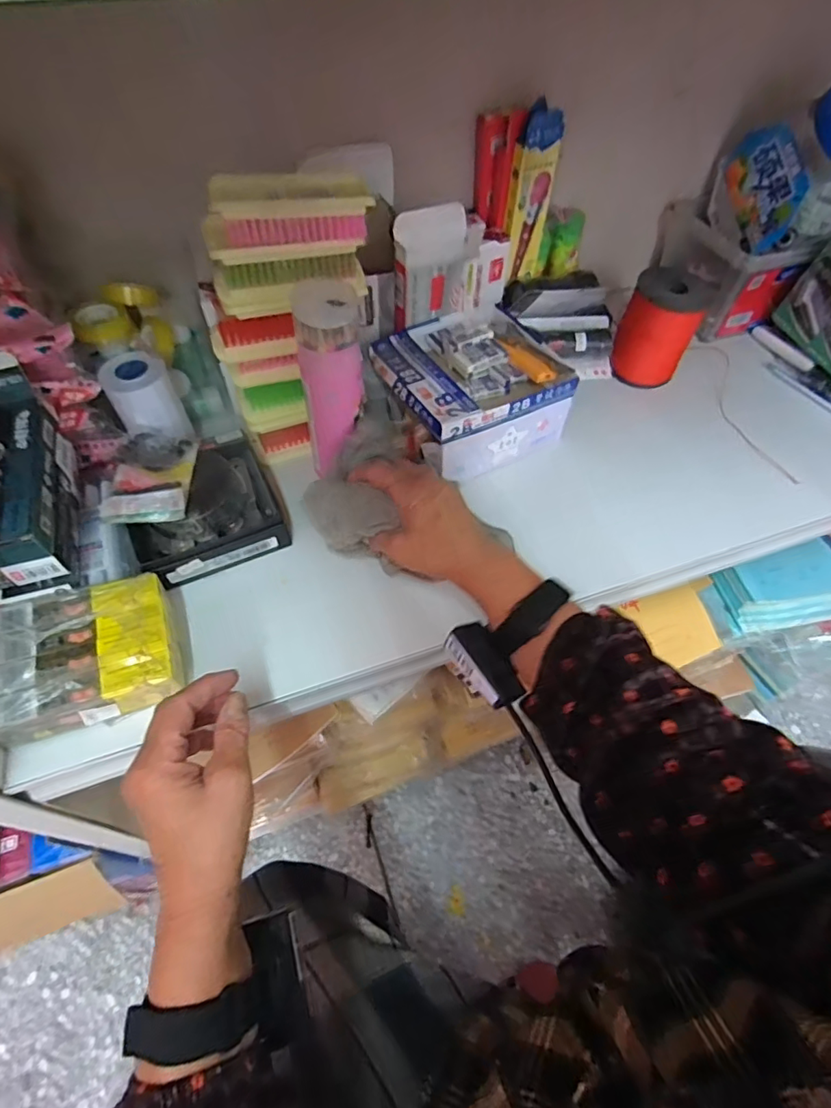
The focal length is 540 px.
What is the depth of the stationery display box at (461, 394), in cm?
58.8
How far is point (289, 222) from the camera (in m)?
0.42
